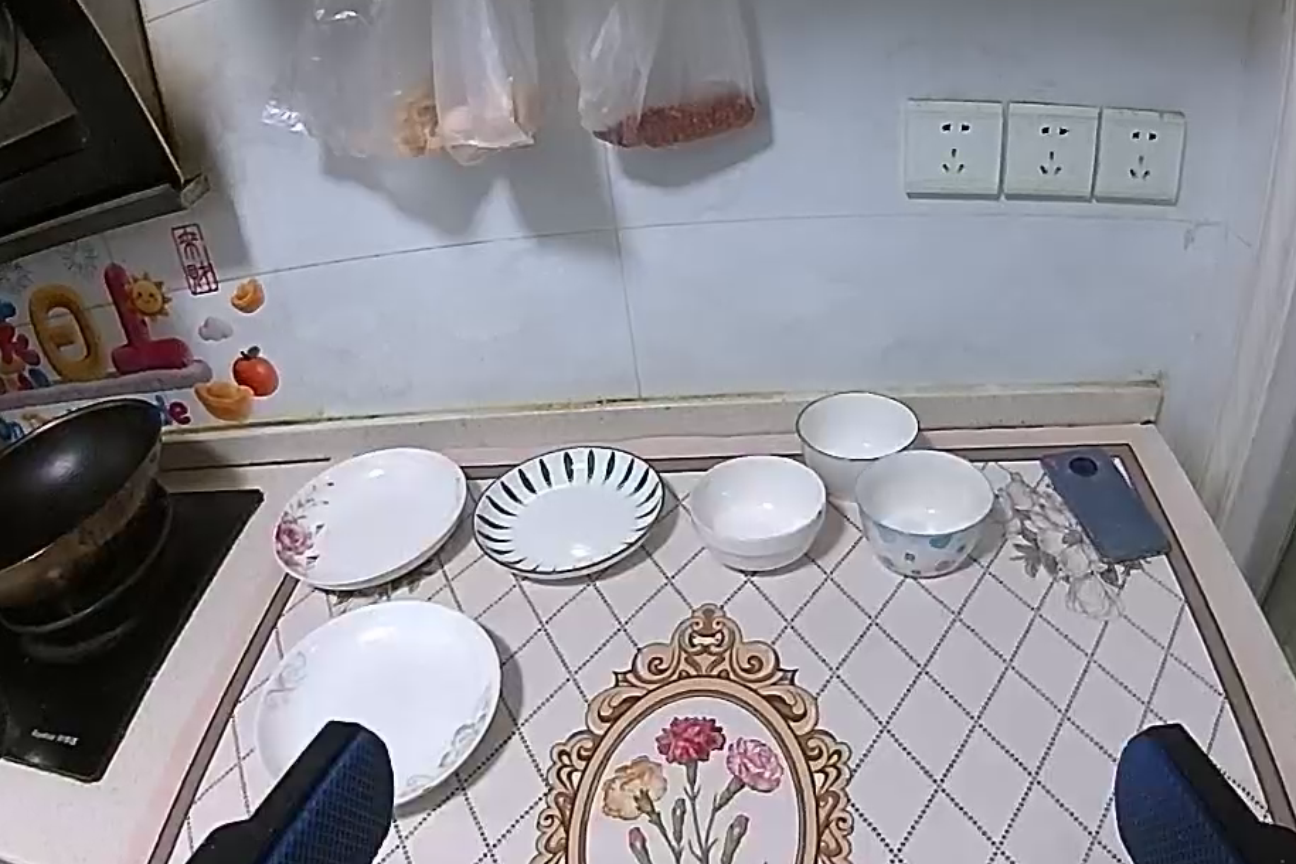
| the white bowl at x=755, y=510 span across (mm) | 115 |
| the leaf-patterned plate at x=565, y=510–the stove at x=70, y=670 distance (mm) | 547 |
| distance between the rose-patterned white plate at x=361, y=523 and the white bowl at x=755, y=510 (mm) | 405 |
